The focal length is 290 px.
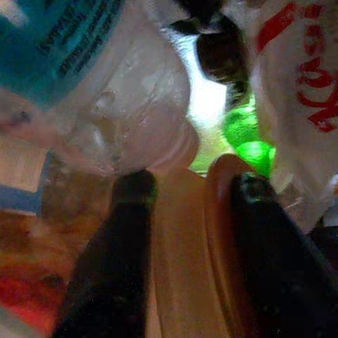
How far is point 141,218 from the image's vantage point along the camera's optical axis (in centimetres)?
7.6

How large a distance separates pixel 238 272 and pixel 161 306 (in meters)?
0.024

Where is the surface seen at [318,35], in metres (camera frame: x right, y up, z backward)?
(0.108, 0.096, -0.203)

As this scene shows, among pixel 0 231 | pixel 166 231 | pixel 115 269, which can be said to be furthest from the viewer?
pixel 0 231

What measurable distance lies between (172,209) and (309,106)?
0.580 ft

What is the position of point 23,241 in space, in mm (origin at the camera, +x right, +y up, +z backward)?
(-97, -48, -191)

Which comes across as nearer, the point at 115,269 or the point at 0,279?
the point at 115,269

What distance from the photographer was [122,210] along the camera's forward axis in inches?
3.06

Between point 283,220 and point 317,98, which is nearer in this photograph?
point 283,220

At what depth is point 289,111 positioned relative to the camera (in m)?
0.218

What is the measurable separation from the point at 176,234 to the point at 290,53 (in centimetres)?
17.9

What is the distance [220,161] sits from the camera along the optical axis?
0.322 feet

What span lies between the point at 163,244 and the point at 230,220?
0.070 feet

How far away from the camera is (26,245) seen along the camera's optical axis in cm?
19.2

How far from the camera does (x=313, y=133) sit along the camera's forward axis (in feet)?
0.730

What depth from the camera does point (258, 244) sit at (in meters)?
0.067

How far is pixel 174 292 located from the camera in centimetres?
8.1
